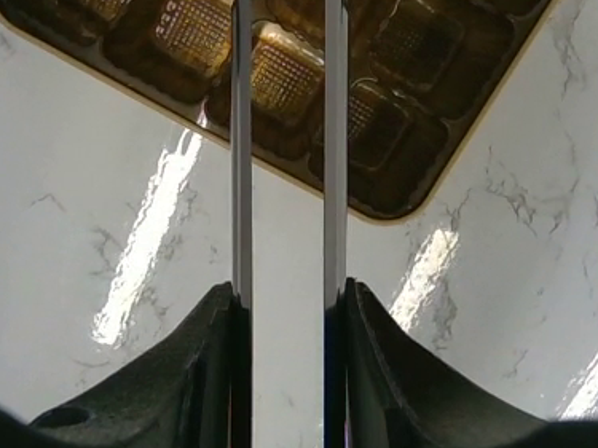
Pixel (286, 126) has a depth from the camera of 271mm.
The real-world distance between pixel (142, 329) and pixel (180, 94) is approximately 135mm.
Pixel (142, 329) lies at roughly 316mm from the camera.
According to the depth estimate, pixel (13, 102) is 282mm from the camera.
